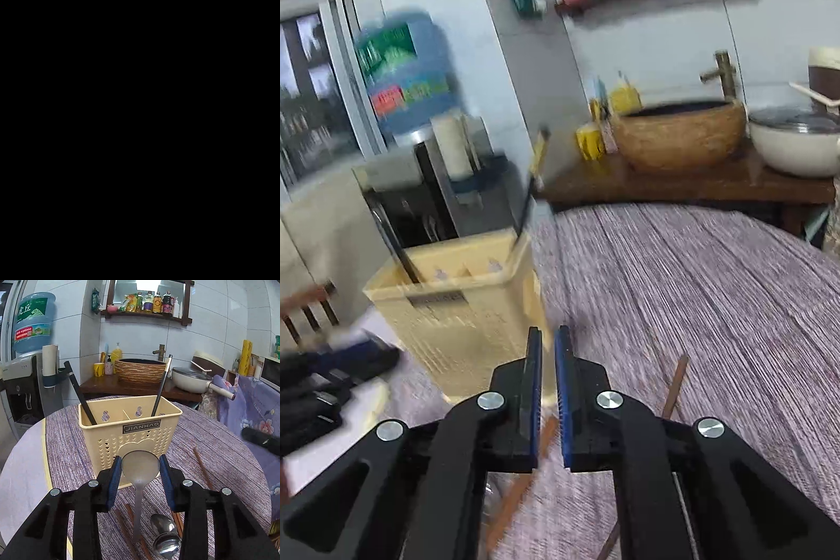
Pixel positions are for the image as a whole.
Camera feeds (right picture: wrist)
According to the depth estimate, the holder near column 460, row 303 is 23.5cm from the camera.
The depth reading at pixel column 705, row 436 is 6.6cm.
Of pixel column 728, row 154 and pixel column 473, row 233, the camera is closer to pixel column 728, row 154.
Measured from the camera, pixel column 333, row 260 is 87.5cm away.
